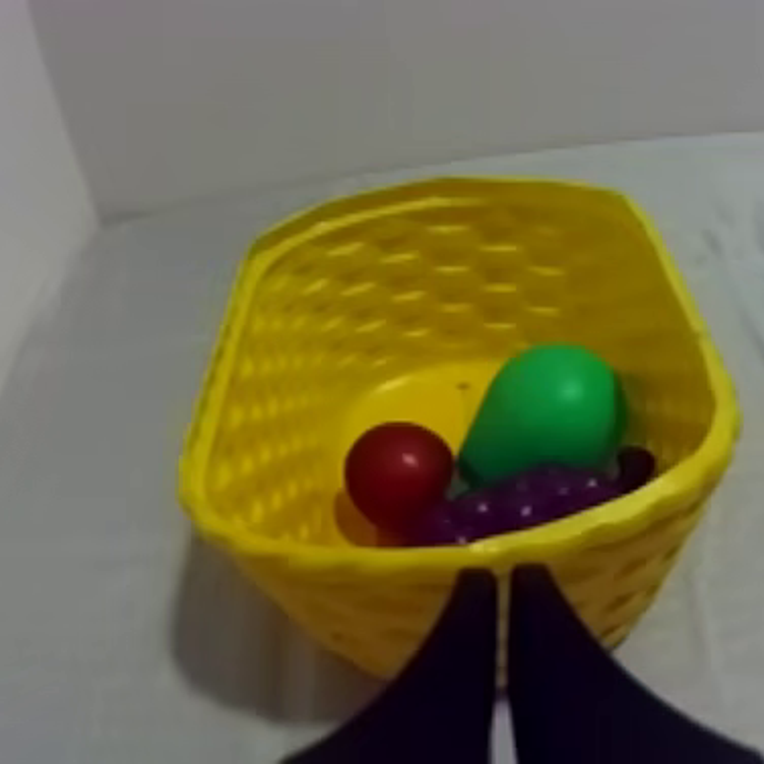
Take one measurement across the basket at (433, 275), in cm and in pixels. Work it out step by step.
Physical span ≈ 18.8 cm
Edge pixels: (181, 459), (731, 384)
Apparent span = √((731 - 181)² + (459 - 384)²) = 555 px
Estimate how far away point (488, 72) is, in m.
0.586
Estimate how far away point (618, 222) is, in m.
0.343
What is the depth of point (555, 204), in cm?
36.5
